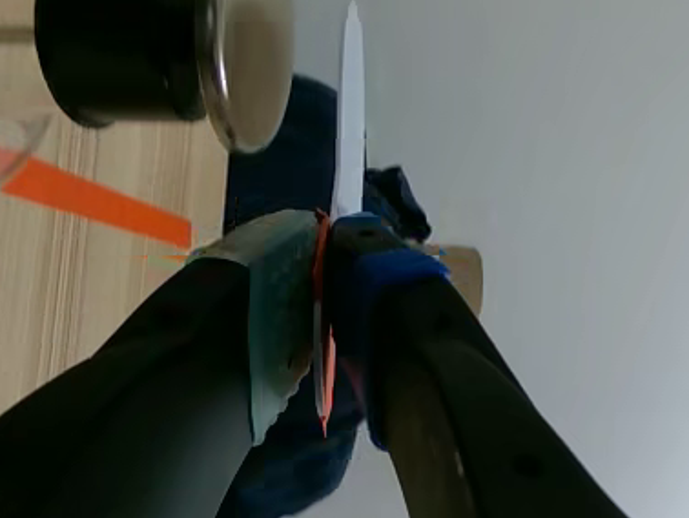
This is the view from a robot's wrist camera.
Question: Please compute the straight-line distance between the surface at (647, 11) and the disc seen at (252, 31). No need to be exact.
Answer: About 0.84 metres apart.

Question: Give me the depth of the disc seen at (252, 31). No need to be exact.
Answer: Depth: 0.14 metres.

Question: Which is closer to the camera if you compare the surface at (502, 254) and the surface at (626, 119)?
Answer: Pretty sure it's the surface at (626, 119).

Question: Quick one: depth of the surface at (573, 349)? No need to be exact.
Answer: About 1.23 metres.

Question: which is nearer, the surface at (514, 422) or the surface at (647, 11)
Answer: The nearer one is the surface at (514, 422).

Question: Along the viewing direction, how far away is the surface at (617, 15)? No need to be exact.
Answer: The surface at (617, 15) sits about 0.85 metres away.

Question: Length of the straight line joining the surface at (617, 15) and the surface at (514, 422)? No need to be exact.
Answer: Approximately 0.91 metres.

